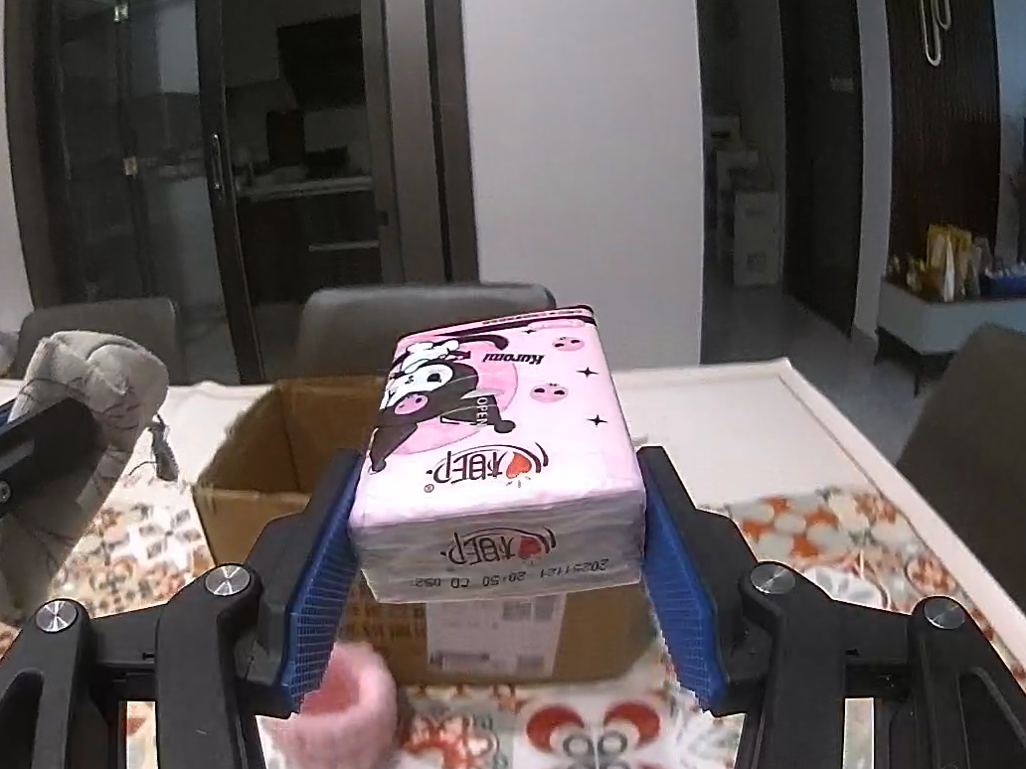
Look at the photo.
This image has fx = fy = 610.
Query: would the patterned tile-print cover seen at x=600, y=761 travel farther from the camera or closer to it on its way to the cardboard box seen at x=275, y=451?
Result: farther
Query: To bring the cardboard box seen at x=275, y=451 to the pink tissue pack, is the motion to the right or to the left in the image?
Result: right
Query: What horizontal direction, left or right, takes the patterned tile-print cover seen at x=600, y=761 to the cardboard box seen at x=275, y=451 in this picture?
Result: left
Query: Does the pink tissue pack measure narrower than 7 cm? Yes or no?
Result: yes
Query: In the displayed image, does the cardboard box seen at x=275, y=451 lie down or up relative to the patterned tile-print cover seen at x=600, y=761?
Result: up
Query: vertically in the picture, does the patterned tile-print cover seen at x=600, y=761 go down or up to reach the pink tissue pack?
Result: up
